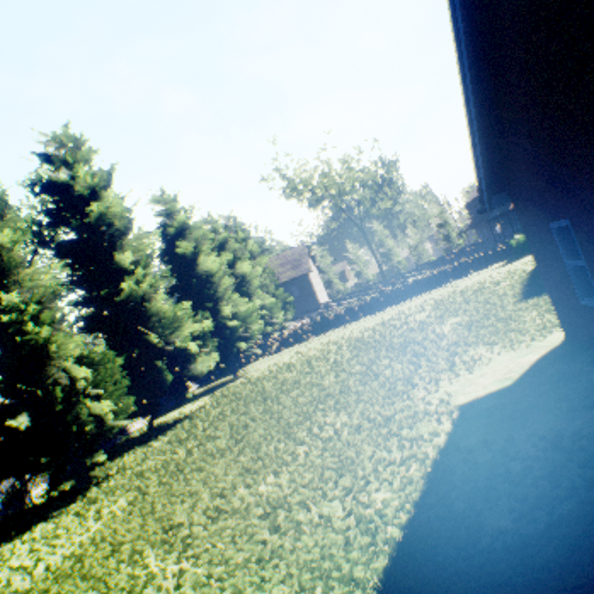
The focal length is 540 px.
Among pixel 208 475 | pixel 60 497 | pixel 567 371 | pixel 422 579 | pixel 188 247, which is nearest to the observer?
pixel 422 579

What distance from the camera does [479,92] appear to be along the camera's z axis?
9.28 metres

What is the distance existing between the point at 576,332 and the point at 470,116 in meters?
4.79

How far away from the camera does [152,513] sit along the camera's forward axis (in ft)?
37.5

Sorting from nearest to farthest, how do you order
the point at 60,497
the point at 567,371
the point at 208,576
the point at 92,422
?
the point at 208,576, the point at 567,371, the point at 92,422, the point at 60,497

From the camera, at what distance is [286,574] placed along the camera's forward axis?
6336 millimetres

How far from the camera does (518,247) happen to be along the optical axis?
35.1m

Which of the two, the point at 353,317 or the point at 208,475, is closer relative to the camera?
the point at 208,475

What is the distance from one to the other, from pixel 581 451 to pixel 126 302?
22.3 m

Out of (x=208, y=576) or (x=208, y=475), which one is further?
(x=208, y=475)

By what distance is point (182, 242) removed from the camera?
3532 cm

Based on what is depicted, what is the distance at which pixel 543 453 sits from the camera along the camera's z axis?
6164mm

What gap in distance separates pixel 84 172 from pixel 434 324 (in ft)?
52.8

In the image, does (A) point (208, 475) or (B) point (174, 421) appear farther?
(B) point (174, 421)

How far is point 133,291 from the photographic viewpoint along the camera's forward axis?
80.0ft

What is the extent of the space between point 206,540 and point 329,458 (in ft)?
7.89

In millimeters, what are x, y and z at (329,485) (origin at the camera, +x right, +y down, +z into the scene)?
(571, 2945, 8660)

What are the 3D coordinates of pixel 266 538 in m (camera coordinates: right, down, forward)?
(-0.35, 3.28, 7.72)

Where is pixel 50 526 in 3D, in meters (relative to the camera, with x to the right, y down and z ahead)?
(-6.01, 5.76, 15.22)

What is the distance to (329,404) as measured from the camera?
14494 mm

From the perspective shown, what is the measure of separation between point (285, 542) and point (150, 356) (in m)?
18.5

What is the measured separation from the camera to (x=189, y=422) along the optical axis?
2268cm

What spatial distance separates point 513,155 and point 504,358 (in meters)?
4.40
